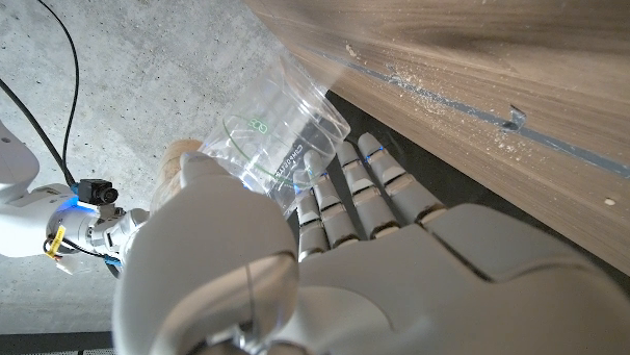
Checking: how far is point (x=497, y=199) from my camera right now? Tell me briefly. About 44.2cm.
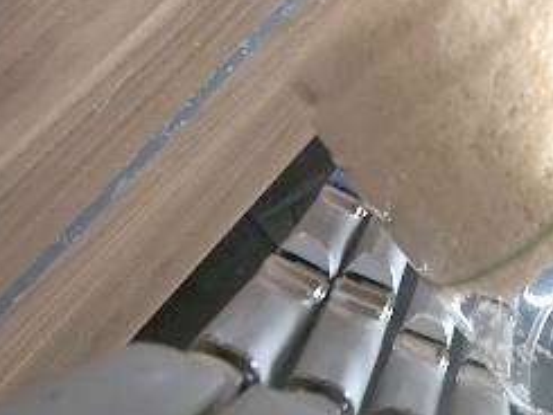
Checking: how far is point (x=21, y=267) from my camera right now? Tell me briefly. About 35.9cm.
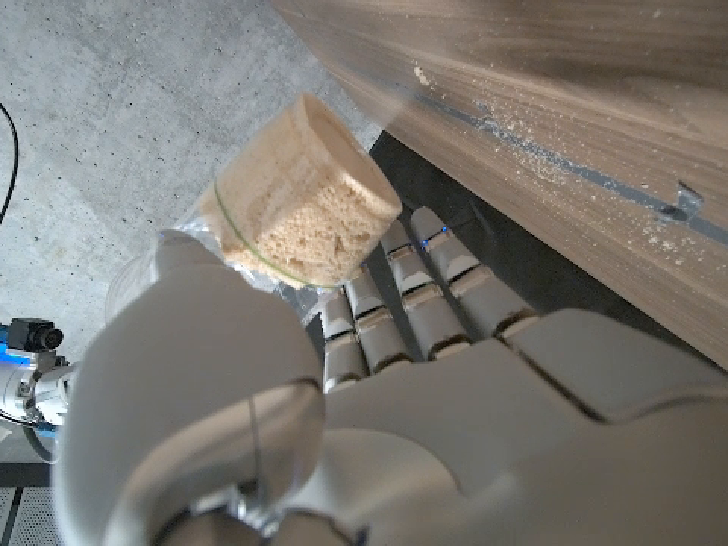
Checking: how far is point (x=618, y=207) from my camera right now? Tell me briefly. About 27.5cm.
